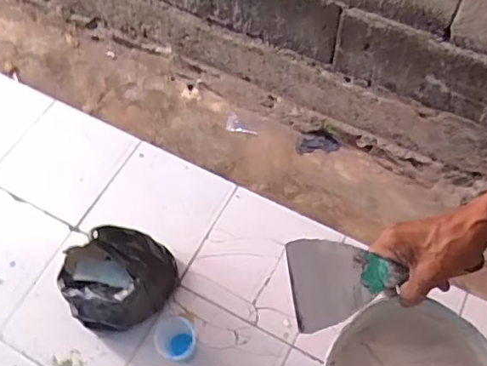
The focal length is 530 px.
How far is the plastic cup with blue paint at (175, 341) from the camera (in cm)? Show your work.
Edges: (175, 315), (175, 361)
Real size ≈ 10.4 cm
Size in the image = 361 - 315 = 46 px
Distance = focal length × real size / size in the image = 530 × 10.4 / 46 = 119.8 cm
